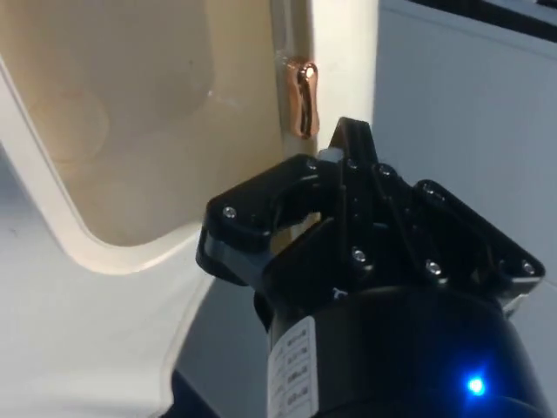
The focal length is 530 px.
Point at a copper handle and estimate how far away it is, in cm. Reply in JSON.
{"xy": [300, 70], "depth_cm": 25.8}
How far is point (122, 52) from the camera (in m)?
0.469
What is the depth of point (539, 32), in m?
1.045
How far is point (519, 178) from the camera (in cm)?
108.5
